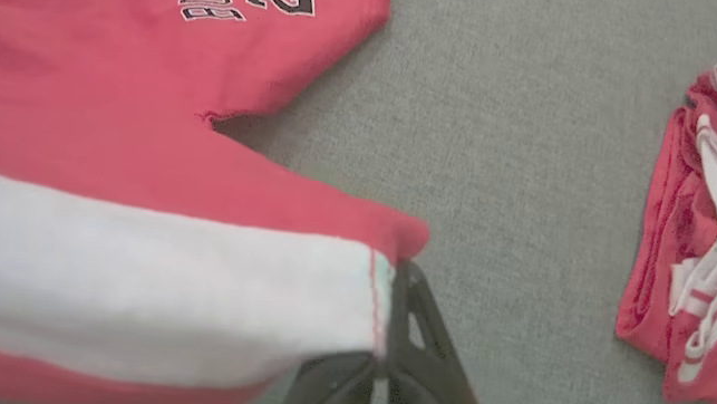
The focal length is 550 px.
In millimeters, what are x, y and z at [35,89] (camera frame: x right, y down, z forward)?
(-131, -45, 227)

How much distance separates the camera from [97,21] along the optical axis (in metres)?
0.252

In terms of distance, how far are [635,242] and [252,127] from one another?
191 millimetres

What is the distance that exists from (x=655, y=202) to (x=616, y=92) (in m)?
0.067

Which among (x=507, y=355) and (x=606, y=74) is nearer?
(x=507, y=355)

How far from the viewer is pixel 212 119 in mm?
233

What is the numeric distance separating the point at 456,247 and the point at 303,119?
0.302ft

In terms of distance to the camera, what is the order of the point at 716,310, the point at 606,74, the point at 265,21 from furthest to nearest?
1. the point at 606,74
2. the point at 265,21
3. the point at 716,310

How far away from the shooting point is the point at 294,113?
0.260 meters

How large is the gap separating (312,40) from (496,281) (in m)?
0.138

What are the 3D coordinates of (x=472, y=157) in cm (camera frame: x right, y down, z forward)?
(5.5, -2.1, 26.6)

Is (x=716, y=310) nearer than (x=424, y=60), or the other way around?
(x=716, y=310)

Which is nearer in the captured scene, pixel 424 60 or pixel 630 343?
pixel 630 343

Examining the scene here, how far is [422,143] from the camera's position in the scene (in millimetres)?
264

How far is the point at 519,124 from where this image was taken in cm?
27.8

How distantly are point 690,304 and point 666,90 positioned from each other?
0.130 metres

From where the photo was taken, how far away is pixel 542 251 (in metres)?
0.254

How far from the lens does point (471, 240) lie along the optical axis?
9.86 inches

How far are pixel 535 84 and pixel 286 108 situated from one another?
0.431 ft

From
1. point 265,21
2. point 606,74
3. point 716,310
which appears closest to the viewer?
point 716,310

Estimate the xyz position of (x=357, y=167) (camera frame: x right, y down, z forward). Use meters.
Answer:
(0.000, -0.015, 0.254)

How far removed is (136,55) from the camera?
0.800 ft

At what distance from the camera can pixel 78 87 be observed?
23.0 cm
